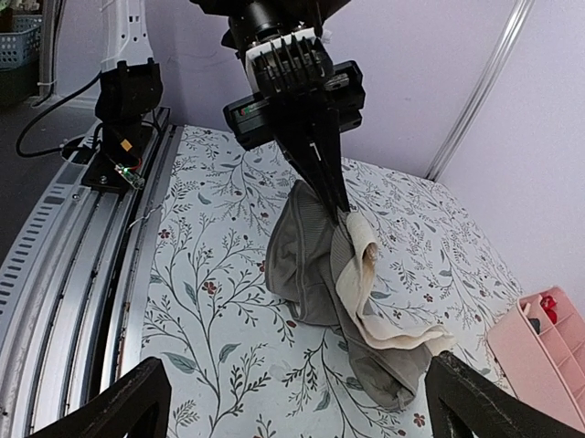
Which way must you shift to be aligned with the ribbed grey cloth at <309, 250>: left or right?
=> Right
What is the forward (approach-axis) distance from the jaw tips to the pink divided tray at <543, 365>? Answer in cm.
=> Approx. 11.0 cm
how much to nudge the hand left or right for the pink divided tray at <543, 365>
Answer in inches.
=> Right: 12.9 in
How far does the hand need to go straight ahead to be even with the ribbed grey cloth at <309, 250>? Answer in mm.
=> Approx. 167 mm
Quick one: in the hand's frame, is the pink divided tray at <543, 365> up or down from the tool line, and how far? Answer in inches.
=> Down: 8.3 in
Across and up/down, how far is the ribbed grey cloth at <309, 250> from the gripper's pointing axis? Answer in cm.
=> Right: 1.3 cm and down: 5.3 cm
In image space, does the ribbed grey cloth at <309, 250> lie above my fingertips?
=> Yes
